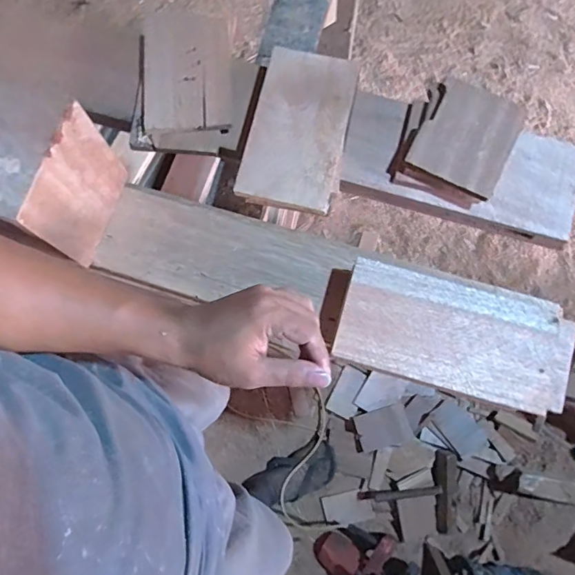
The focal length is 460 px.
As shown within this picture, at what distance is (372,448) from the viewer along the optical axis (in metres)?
1.20

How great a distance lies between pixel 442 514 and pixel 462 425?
0.23 metres

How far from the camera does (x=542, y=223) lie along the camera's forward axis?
1.816ft

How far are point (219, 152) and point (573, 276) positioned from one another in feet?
3.66

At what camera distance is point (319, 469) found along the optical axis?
1.23 metres

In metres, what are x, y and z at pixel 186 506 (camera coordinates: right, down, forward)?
(-0.078, 0.169, 0.356)

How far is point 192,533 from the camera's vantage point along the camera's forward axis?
1.155 ft

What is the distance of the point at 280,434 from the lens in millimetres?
1272

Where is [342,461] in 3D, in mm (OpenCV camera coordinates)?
(146, 464, 1226)

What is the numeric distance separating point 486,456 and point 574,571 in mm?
304

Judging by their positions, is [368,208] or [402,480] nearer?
[402,480]

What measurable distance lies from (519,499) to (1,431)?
4.071 ft

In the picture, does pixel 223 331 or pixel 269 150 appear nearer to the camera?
pixel 223 331

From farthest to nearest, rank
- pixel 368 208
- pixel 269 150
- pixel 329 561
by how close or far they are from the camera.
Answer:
1. pixel 368 208
2. pixel 329 561
3. pixel 269 150

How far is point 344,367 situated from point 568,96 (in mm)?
1043

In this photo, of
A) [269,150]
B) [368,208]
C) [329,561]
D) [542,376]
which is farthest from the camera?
[368,208]

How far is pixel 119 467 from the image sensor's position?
0.30m

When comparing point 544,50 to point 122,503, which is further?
point 544,50

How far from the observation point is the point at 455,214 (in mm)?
574

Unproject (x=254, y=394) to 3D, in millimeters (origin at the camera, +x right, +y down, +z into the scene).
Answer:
(-95, 304, 1314)

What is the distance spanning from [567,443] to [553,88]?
3.315 ft

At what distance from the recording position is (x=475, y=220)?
22.60 inches

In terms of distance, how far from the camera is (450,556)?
113.6 cm
